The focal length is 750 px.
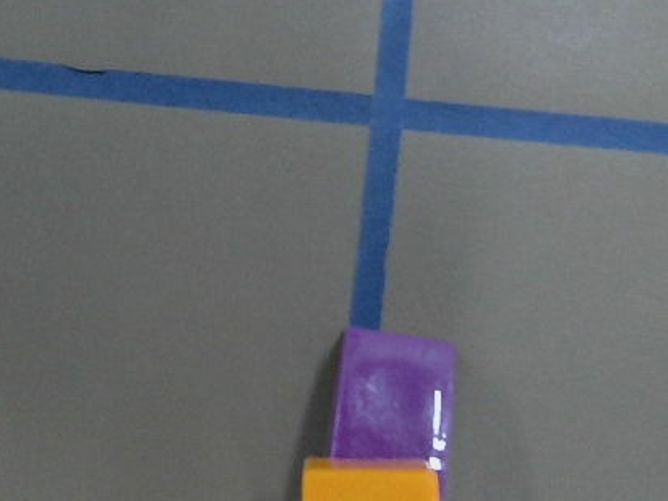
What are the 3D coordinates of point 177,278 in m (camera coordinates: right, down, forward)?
(-0.049, 0.009, 0.232)

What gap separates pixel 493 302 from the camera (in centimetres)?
23.2

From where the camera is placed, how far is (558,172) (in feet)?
0.773

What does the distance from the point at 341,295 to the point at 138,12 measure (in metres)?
0.111

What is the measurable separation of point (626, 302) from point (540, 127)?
0.198 ft

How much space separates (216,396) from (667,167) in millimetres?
157

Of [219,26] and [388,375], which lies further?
[219,26]

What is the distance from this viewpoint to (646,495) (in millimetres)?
227

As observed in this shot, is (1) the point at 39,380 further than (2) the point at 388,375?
Yes

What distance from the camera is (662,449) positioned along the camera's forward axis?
0.228 m

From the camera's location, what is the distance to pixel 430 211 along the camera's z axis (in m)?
0.234

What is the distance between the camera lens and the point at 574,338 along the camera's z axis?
0.758 feet

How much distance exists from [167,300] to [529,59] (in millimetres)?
136

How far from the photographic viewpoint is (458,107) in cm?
23.7

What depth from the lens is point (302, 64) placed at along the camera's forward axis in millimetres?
238

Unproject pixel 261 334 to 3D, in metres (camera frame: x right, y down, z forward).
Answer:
(-0.022, 0.026, 0.230)

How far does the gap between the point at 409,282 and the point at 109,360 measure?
9.6 cm

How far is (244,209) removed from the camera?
0.766 ft

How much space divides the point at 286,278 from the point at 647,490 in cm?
12.7

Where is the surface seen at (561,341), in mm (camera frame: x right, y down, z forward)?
(70, 28, 231)

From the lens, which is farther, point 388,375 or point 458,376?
point 458,376
